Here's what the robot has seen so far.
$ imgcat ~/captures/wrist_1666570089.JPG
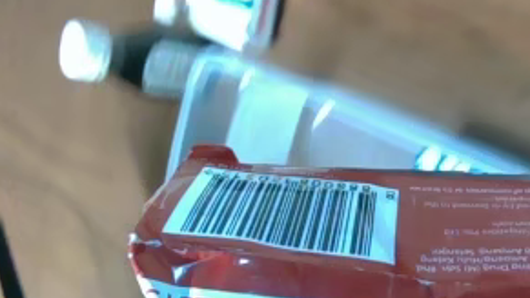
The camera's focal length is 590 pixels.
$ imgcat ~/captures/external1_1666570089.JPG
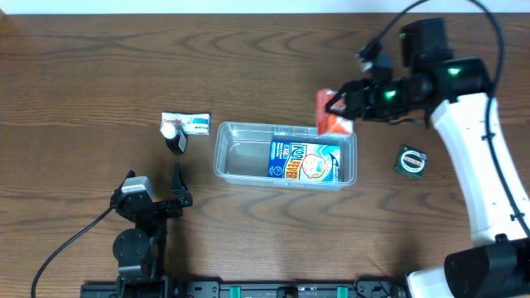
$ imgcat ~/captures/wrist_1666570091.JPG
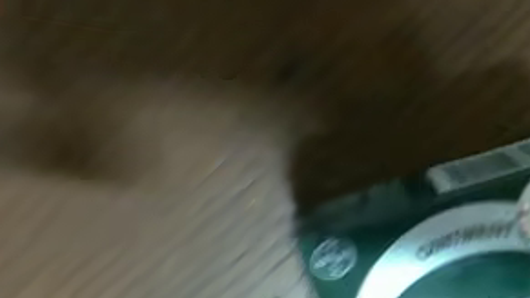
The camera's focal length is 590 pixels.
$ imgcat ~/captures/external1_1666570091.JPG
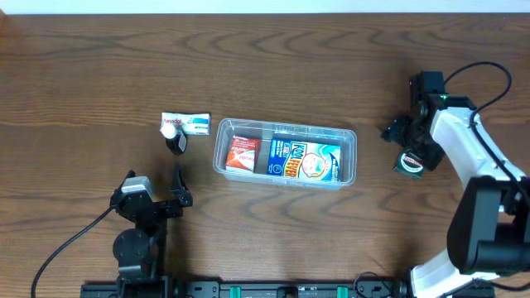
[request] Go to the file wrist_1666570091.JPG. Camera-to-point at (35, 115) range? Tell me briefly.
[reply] The point at (35, 115) sits 14.1 centimetres from the camera.
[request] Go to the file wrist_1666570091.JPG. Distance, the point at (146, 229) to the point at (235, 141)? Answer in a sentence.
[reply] The 3D distance between the point at (146, 229) and the point at (235, 141) comes to 3.0 centimetres.
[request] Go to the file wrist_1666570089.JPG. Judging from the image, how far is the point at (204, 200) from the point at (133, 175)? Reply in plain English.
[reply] Straight-line distance, the point at (204, 200) to the point at (133, 175): 50.8 centimetres.
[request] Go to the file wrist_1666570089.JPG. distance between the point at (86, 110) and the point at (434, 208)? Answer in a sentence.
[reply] The Euclidean distance from the point at (86, 110) to the point at (434, 208) measures 59.3 centimetres.
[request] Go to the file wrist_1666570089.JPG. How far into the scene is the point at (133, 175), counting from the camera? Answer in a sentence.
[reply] The distance from the camera to the point at (133, 175) is 57.8 centimetres.
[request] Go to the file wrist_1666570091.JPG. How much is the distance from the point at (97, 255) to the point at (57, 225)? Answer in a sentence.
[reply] Between the point at (97, 255) and the point at (57, 225), the distance is 1.1 centimetres.
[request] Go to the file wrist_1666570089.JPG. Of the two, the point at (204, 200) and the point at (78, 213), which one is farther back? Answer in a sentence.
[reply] Measured from the camera, the farther of the point at (204, 200) and the point at (78, 213) is the point at (78, 213).
